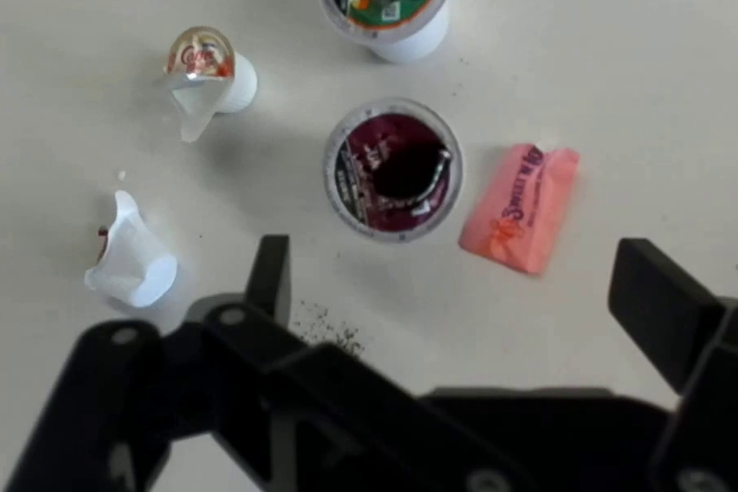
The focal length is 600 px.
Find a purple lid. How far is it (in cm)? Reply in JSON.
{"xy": [372, 142], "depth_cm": 20.4}
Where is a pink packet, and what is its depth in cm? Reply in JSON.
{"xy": [519, 210], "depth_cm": 22.5}
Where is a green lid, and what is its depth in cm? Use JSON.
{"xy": [424, 2], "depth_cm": 20.3}
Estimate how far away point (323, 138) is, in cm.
25.7
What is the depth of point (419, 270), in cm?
24.1
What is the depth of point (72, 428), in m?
0.085
